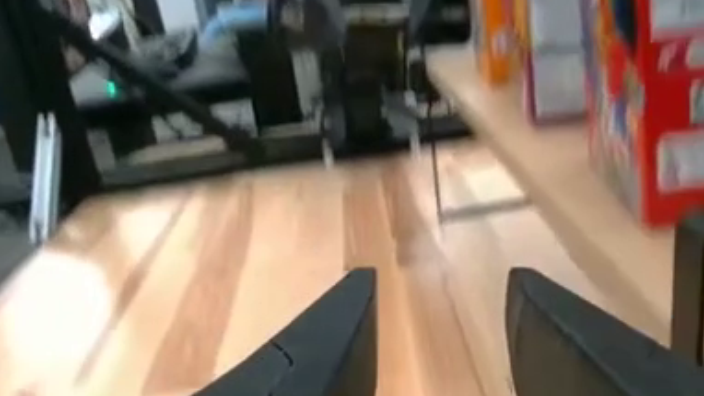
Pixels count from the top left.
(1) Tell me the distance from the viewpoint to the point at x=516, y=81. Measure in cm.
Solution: Looks like 35.2 centimetres.
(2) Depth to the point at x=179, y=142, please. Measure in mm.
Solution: It's about 866 millimetres away.
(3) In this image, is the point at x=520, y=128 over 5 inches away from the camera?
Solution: yep
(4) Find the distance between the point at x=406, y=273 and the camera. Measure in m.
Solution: Roughly 0.458 metres from the viewpoint.
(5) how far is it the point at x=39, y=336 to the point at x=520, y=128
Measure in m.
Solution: About 0.379 metres apart.
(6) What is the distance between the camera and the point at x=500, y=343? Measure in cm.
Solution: Roughly 36.4 centimetres.
